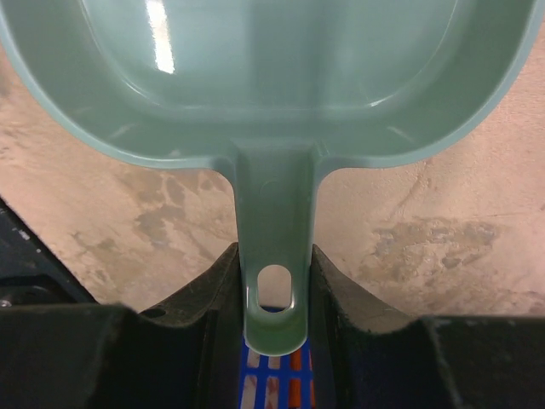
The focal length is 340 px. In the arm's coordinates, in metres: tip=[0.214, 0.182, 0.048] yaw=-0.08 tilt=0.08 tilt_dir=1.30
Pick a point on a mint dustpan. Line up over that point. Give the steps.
Mint dustpan: at (273, 94)
Going straight down, the gripper lands at: (275, 184)
Offset right in the picture ≈ 0.000 m
Offset up in the picture ≈ 0.060 m
Picture right, in the arm's axes = (cos(yaw), sin(yaw)) = (cos(-0.08), sin(-0.08)) = (0.997, -0.080)
Picture up, in the arm's axes = (-sin(yaw), cos(yaw)) = (0.080, 0.997)
Move = offset right · picture right + offset up · picture up = 0.000 · (0.997, -0.080) + 0.060 · (0.080, 0.997) = (0.005, 0.060) m
Target = tip + move = (0.214, 0.182) + (0.005, 0.060) = (0.219, 0.242) m
Distance to move = √(0.005² + 0.060²) = 0.060 m
Lined up to begin with (within 0.02 m)? 0.060 ≥ 0.02, so no
